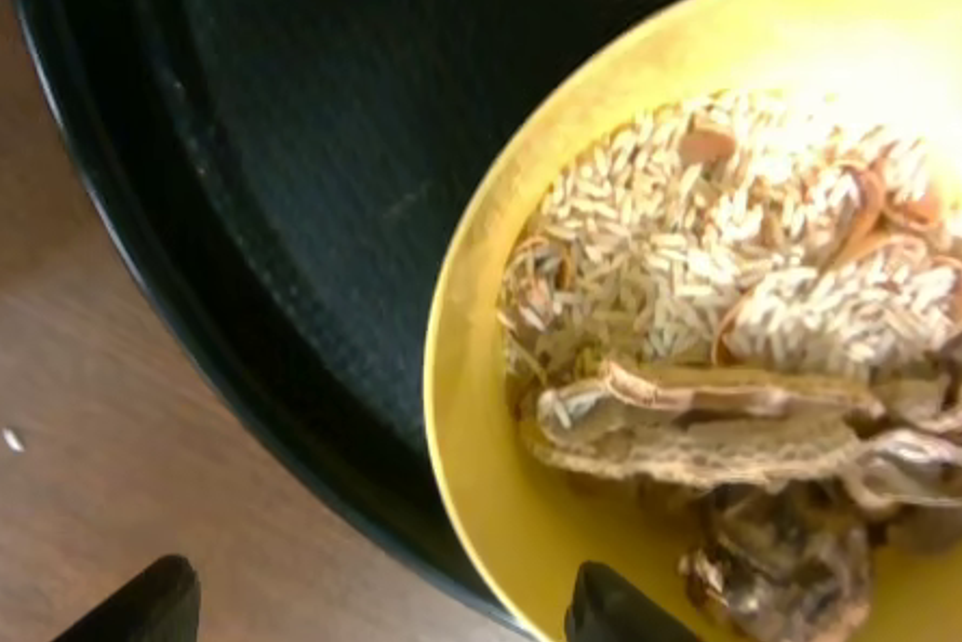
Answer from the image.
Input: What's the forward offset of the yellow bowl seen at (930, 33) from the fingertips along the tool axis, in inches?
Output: It's 1.9 inches.
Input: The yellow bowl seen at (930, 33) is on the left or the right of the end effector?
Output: Right, no doubt.
